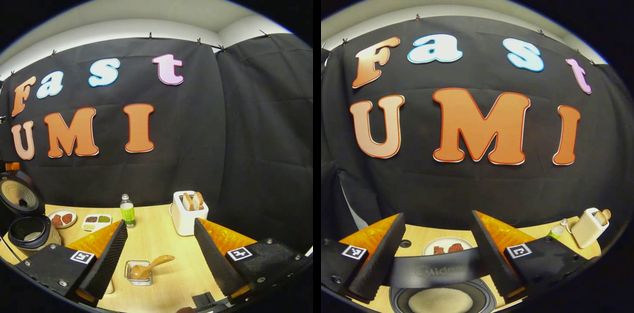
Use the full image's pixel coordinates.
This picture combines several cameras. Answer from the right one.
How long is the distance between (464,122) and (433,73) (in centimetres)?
25.8

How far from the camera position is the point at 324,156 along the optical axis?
0.42 m

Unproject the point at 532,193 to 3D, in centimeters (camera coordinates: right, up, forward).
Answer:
(26.8, -18.5, 59.8)

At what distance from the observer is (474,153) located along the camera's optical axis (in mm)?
530

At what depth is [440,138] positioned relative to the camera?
508 millimetres

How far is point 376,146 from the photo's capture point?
1.666 ft

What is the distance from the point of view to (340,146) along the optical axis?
19.61 inches

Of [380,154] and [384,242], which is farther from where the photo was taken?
[380,154]

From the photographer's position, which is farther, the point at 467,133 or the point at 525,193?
the point at 525,193

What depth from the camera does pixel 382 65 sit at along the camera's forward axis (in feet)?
1.30

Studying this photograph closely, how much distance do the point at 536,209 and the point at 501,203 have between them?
0.22 meters

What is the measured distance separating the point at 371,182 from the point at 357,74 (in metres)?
0.71

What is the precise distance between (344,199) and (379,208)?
266 mm

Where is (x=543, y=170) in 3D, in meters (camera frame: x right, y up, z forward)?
(0.303, -0.067, 0.572)

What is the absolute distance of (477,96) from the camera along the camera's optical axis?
1.558 feet

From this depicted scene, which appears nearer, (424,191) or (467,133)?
(467,133)

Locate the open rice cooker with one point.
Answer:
[443,300]

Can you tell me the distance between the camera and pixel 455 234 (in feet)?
1.86
